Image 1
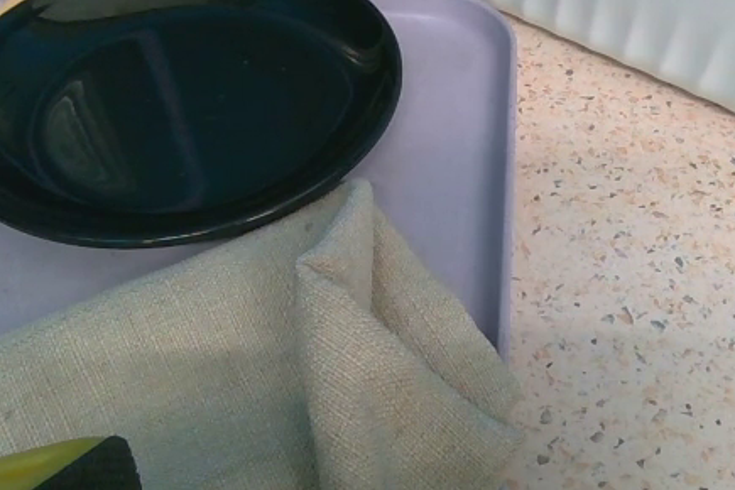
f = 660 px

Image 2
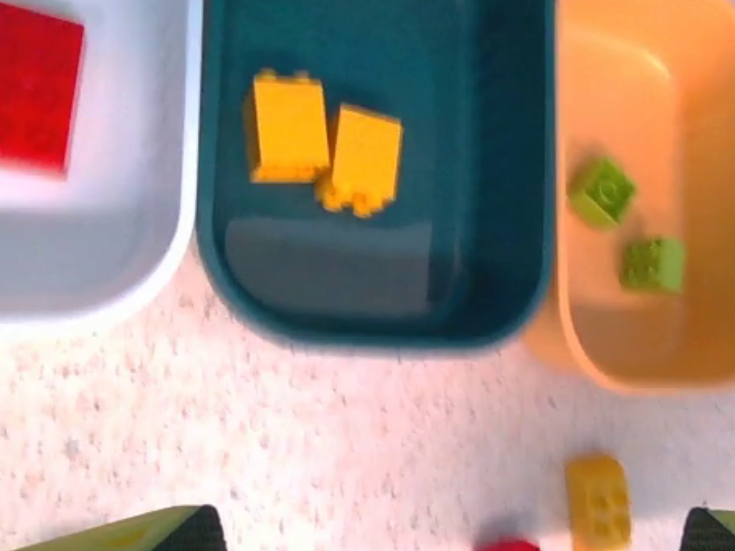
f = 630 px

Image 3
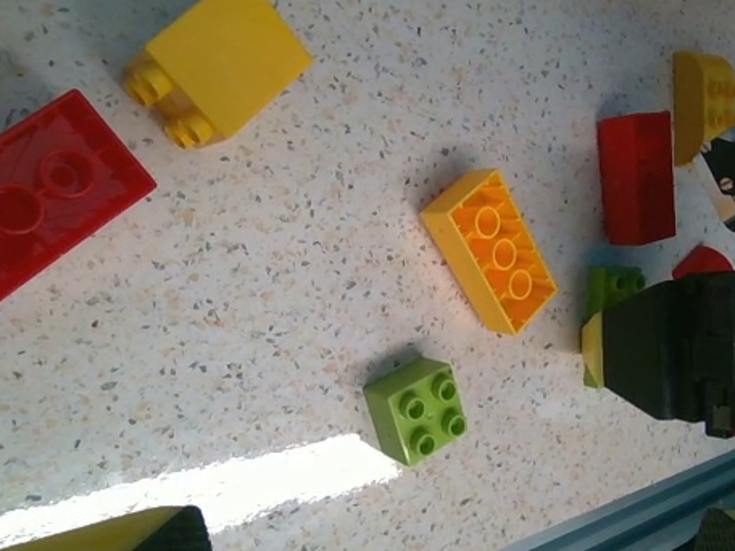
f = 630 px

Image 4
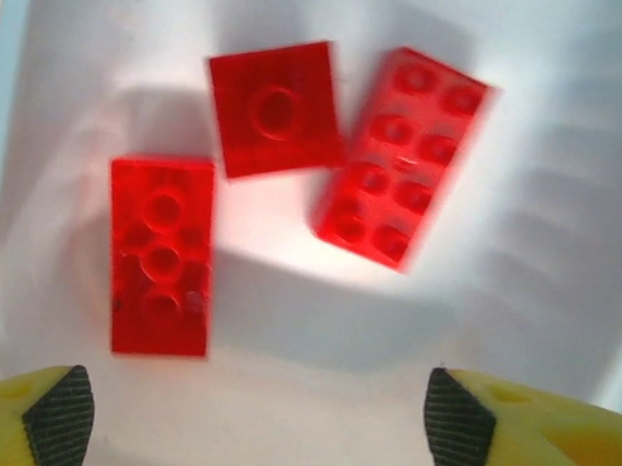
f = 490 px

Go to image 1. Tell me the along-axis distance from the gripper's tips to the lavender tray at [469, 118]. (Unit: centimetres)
Roughly 16.7 centimetres.
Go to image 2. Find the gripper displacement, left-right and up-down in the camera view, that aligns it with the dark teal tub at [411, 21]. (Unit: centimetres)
I'd say 2.5 centimetres to the left and 5.8 centimetres up.
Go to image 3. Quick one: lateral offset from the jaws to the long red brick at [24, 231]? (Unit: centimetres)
I'd say 11.1 centimetres to the left.
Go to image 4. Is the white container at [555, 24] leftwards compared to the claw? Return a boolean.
false
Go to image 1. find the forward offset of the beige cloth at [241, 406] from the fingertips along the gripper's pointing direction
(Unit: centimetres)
4.6 centimetres along the approach axis.
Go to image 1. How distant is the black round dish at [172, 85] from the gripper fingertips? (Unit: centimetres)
Roughly 18.9 centimetres.
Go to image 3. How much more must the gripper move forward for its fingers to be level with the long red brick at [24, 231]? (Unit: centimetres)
About 8.3 centimetres, forward only.
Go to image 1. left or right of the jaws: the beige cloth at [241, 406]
It's left for the beige cloth at [241, 406].
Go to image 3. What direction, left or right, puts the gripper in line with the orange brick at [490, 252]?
I'm going with right.
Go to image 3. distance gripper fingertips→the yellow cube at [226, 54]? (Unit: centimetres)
I'd put it at 15.0 centimetres.
